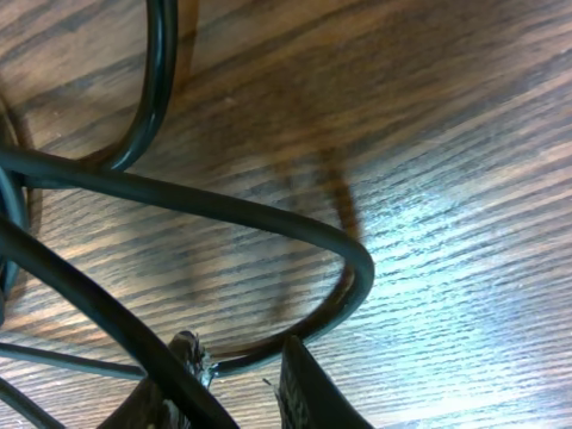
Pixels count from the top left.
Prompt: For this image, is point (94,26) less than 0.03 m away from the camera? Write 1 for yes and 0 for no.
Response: 0

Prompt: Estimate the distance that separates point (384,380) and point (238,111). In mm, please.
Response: Approx. 89 mm.

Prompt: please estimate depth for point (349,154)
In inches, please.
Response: Approx. 3.1 in.

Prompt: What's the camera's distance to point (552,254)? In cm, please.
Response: Approx. 8.9 cm.

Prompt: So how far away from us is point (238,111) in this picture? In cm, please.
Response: Approx. 7.5 cm.

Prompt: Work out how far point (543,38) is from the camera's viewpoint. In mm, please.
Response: Approx. 66 mm.

